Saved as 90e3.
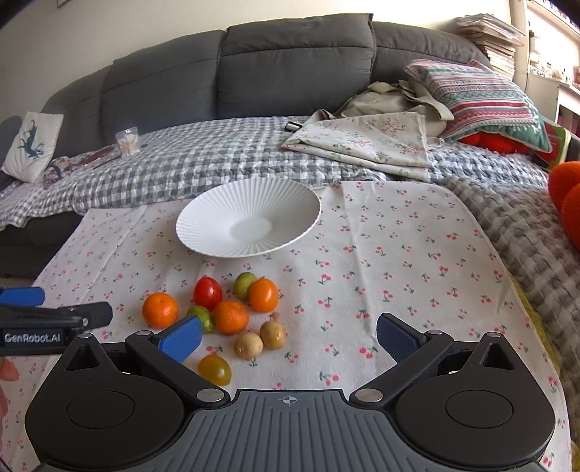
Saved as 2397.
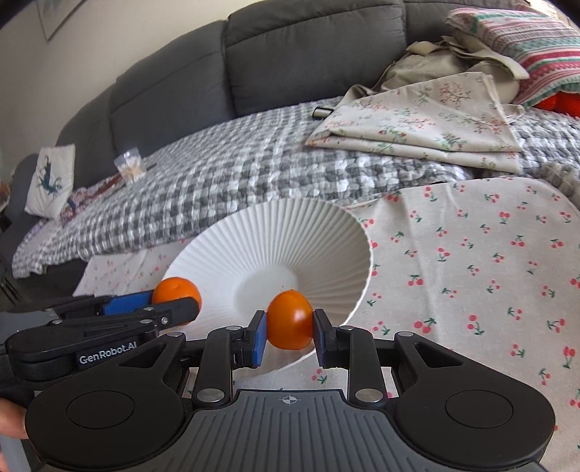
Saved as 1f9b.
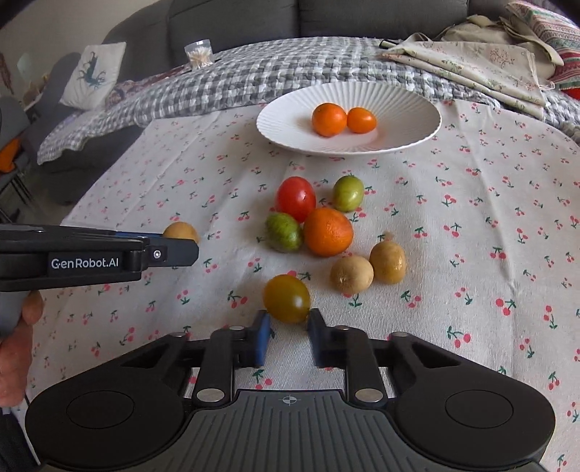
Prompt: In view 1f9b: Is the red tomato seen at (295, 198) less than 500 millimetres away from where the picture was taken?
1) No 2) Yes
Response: 2) Yes

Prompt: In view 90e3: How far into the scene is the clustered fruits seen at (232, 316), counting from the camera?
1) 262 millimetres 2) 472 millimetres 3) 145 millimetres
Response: 1) 262 millimetres

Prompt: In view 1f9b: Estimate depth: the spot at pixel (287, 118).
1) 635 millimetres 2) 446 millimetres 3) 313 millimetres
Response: 3) 313 millimetres

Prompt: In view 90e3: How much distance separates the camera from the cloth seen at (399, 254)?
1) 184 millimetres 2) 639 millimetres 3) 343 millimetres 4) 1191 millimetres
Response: 3) 343 millimetres

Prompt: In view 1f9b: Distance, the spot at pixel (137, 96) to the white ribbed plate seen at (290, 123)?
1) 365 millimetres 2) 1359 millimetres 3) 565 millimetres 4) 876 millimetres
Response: 3) 565 millimetres

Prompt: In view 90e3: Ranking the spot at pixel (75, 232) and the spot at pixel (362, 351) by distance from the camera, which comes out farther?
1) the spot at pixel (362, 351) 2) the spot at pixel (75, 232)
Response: 2) the spot at pixel (75, 232)

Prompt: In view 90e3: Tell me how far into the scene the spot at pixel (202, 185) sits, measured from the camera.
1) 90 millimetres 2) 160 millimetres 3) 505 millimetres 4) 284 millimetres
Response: 3) 505 millimetres

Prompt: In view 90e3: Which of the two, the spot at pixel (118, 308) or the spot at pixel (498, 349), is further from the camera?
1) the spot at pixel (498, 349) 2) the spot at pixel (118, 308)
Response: 2) the spot at pixel (118, 308)

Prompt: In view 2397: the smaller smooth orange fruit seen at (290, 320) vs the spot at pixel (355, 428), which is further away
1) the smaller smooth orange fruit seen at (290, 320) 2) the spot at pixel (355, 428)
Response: 1) the smaller smooth orange fruit seen at (290, 320)

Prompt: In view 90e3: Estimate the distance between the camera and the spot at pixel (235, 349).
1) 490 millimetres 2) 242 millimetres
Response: 2) 242 millimetres

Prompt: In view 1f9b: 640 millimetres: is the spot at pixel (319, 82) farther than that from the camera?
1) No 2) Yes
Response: 1) No

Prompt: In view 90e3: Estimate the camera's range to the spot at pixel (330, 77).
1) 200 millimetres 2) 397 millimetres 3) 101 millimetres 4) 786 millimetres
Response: 4) 786 millimetres

